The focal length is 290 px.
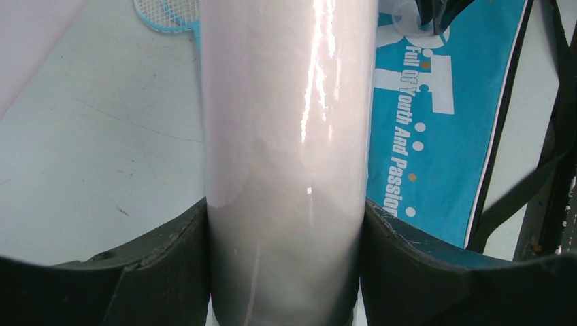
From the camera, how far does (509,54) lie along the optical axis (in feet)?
1.143

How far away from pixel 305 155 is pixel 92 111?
45.2 cm

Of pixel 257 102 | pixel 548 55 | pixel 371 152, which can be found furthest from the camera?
pixel 548 55

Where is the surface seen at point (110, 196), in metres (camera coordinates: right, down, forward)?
(-0.235, 0.043, 0.380)

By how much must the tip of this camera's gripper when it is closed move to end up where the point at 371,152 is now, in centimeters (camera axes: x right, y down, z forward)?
(9.5, -3.1, 18.4)

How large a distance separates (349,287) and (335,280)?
0.44 inches

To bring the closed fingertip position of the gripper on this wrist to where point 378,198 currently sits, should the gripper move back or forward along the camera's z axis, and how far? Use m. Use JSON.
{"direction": "forward", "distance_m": 0.166}

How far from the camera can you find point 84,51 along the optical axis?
0.458m

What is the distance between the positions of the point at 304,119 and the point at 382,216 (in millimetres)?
50

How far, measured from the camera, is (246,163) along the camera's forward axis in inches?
3.48

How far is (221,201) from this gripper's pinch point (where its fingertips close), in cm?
5.7

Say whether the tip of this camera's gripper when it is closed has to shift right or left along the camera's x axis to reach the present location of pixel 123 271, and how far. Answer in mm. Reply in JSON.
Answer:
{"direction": "left", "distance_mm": 32}

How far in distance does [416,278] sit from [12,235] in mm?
508

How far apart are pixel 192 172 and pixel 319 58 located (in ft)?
1.065

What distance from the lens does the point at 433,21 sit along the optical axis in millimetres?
381

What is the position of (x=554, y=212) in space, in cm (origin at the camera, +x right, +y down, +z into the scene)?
(28.7, 5.2, 31.3)

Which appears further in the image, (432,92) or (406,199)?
(432,92)

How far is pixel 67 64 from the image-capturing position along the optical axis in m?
0.455

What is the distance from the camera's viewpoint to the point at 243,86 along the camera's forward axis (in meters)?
0.085

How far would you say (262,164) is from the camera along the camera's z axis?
87 mm

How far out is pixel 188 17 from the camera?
1.456ft

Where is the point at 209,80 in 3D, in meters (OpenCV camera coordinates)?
(-0.025, -0.027, 0.093)

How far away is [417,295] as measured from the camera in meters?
0.070

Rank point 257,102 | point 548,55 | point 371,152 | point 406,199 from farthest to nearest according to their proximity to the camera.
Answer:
point 548,55, point 371,152, point 406,199, point 257,102

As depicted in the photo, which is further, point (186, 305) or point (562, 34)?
point (562, 34)

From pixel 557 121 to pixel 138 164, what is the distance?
520mm
